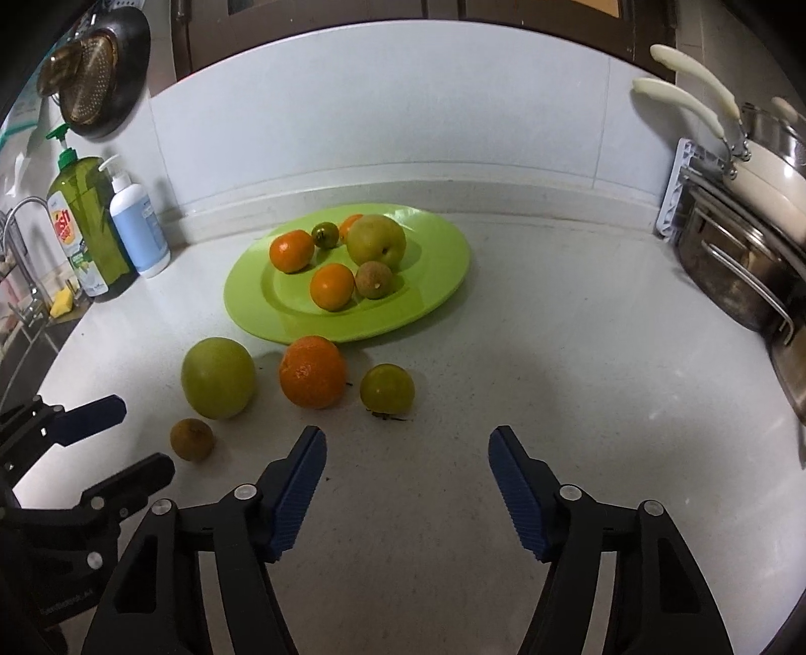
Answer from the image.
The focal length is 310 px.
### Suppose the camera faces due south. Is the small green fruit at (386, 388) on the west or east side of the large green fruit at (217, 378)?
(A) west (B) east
(A) west

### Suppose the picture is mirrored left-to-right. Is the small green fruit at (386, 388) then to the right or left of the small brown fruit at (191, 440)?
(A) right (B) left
(B) left

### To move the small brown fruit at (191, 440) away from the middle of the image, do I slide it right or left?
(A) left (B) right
(A) left

